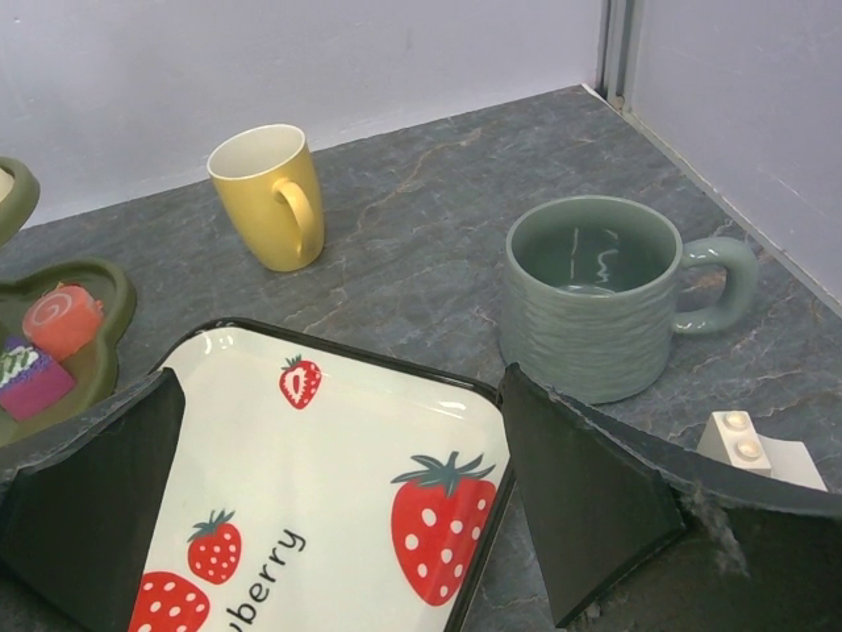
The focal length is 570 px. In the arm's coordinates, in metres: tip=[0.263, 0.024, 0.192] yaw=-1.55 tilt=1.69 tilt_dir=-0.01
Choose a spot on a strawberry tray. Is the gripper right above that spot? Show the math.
Strawberry tray: pixel (338, 483)
Where the gripper would land: (426, 618)
Offset right in the picture ≈ -0.043 m
Offset up in the picture ≈ 0.077 m
Picture right, in the arm's axes = (cos(yaw), sin(yaw)) = (cos(-1.55), sin(-1.55)) = (0.021, -1.000)
Picture up, in the arm's axes = (-sin(yaw), cos(yaw)) = (1.000, 0.021)
Move = offset right * picture right + offset up * picture up = -0.043 * (0.021, -1.000) + 0.077 * (1.000, 0.021) = (0.076, 0.045) m
New position = tip + move = (0.263, 0.024) + (0.076, 0.045) = (0.339, 0.069) m
Distance to move = sqrt(0.076^2 + 0.045^2) = 0.088 m
Lined up (within 0.02 m)? 0.088 >= 0.02, so no
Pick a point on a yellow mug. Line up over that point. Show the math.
Yellow mug: pixel (265, 184)
Where the gripper would land: (426, 618)
Offset right in the picture ≈ -0.078 m
Offset up in the picture ≈ 0.271 m
Picture right, in the arm's axes = (cos(yaw), sin(yaw)) = (cos(-1.55), sin(-1.55)) = (0.021, -1.000)
Picture up, in the arm's axes = (-sin(yaw), cos(yaw)) = (1.000, 0.021)
Move = offset right * picture right + offset up * picture up = -0.078 * (0.021, -1.000) + 0.271 * (1.000, 0.021) = (0.269, 0.084) m
New position = tip + move = (0.263, 0.024) + (0.269, 0.084) = (0.532, 0.108) m
Distance to move = sqrt(0.269^2 + 0.084^2) = 0.282 m
Lined up before the move (within 0.02 m)? 0.282 >= 0.02, so no
